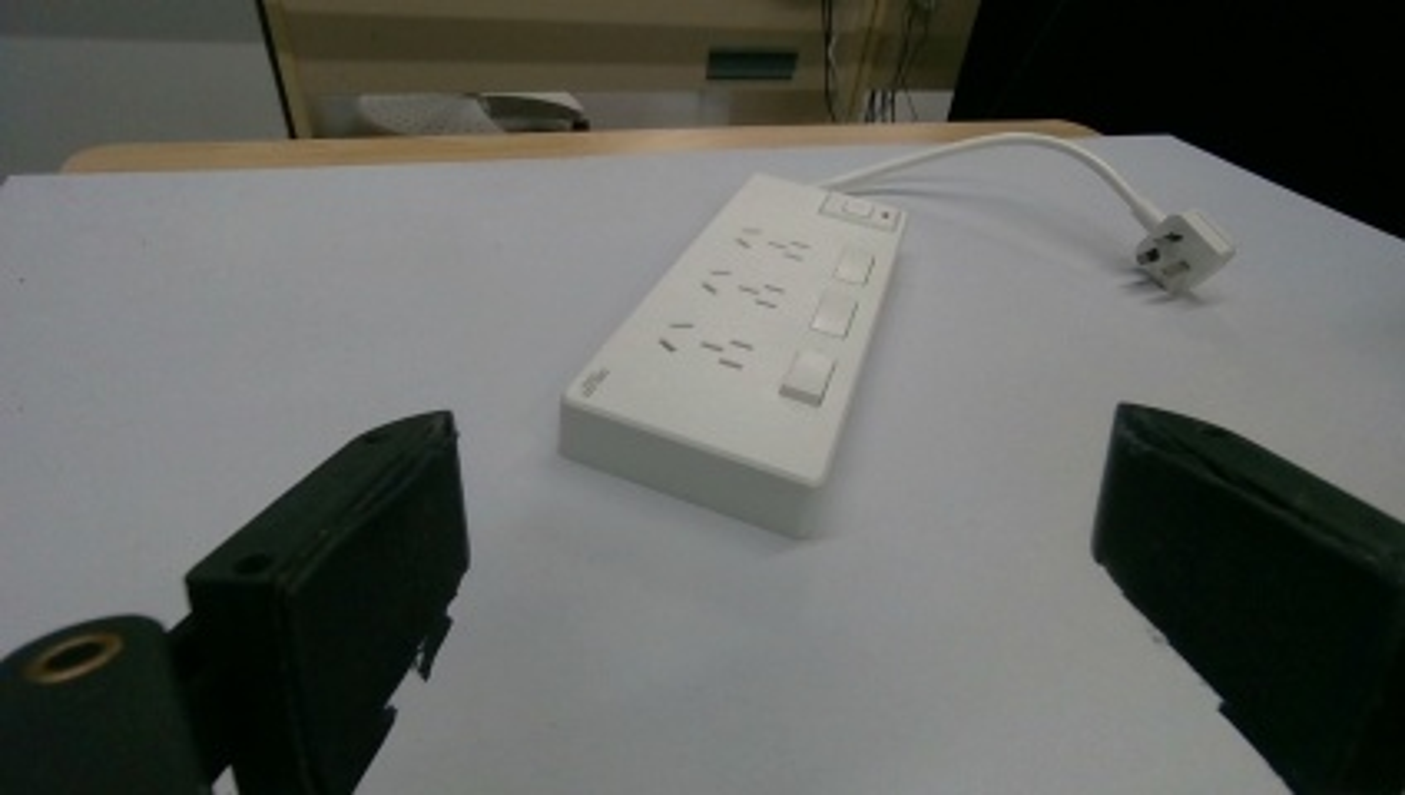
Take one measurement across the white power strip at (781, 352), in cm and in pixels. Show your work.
True span ~ 8.4 cm
Opposite edges: (638, 307), (860, 377)
Apparent span = sqrt((860 - 638)**2 + (377 - 307)**2) = 233 px
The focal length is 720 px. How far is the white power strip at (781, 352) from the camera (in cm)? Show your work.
Distance = focal length * true span / apparent span = 720 * 8.4 / 233 = 26.0 cm
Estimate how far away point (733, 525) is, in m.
0.224
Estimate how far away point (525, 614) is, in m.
0.191
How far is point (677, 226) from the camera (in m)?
0.376
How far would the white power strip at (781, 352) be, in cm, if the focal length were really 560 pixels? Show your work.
Distance = focal length * true span / apparent span = 560 * 8.4 / 233 = 20.2 cm
